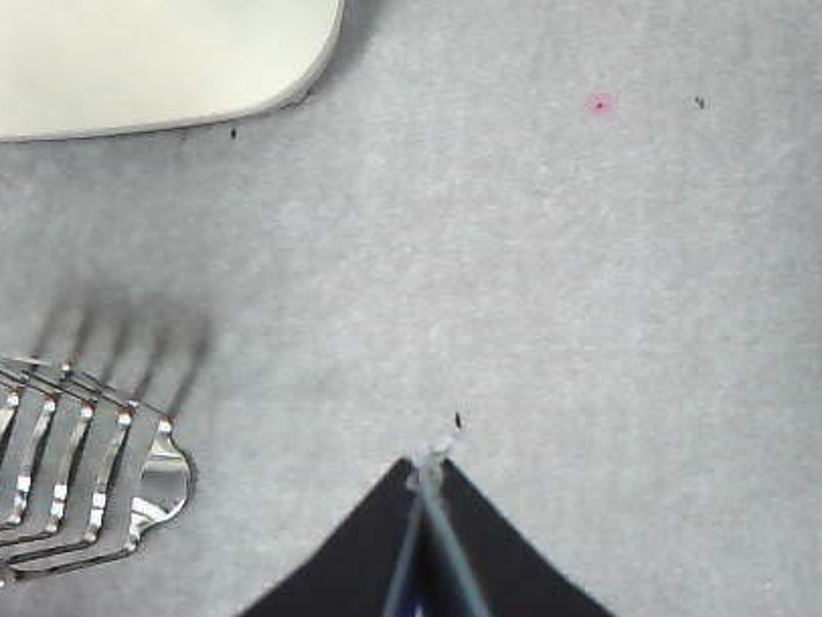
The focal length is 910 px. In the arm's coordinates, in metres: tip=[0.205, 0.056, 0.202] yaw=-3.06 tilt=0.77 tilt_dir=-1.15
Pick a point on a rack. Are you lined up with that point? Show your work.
Rack: pixel (41, 466)
Where the gripper would land if lowered straight down: (608, 562)
Gap right in the image ≈ -0.227 m
Gap up in the image ≈ 0.040 m
Image right, in the arm's axes = (cos(yaw), sin(yaw)) = (cos(-3.06), sin(-3.06)) = (-0.997, -0.082)
Image up, in the arm's axes = (-sin(yaw), cos(yaw)) = (0.082, -0.997)
Move = gap right · image right + gap up · image up = -0.227 · (-0.997, -0.082) + 0.040 · (0.082, -0.997) = (0.230, -0.021) m
Target = tip + move = (0.205, 0.056) + (0.230, -0.021) = (0.435, 0.035) m
Distance to move = √(0.230² + (-0.021)²) = 0.231 m
Lined up (within 0.02 m)? 0.231 ≥ 0.02, so no
